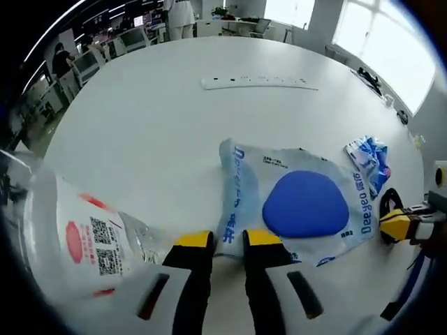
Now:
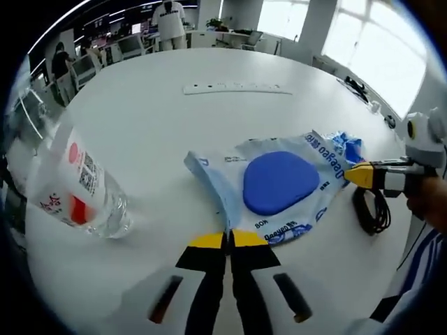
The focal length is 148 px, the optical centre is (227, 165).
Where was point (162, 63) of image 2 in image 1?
[171, 53]
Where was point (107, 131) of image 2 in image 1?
[114, 138]
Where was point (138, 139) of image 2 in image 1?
[154, 149]
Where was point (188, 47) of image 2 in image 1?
[195, 36]
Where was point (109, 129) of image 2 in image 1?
[116, 135]
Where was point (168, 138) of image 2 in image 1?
[192, 148]
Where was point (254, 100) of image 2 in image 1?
[282, 97]
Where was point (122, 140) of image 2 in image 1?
[134, 150]
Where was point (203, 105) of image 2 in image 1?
[228, 104]
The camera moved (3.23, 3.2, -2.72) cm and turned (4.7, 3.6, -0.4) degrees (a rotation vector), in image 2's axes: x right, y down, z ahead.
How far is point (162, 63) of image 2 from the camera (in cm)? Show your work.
In image 1: (171, 53)
Lens distortion: too large to triangulate
Depth by eye ≈ 41.2 cm
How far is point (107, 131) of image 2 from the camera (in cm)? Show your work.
In image 1: (114, 138)
Lens distortion: too large to triangulate
Depth by eye ≈ 19.2 cm
